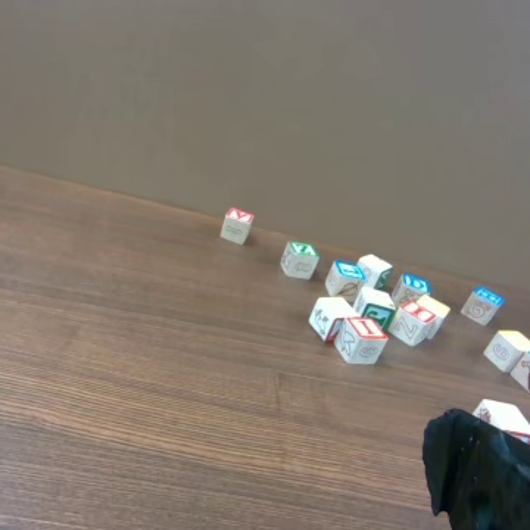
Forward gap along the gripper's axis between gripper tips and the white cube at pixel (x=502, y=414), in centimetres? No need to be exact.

21 centimetres.

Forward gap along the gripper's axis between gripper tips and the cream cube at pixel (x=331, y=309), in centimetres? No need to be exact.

31 centimetres.

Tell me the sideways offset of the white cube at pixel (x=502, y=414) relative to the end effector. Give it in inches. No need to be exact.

9 inches right.

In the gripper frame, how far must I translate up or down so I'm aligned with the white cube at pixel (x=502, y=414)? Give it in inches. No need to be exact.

8 inches down.

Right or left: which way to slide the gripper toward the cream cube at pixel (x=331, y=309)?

Right.

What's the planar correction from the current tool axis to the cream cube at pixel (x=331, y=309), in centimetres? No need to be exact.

11 centimetres right, 16 centimetres down.

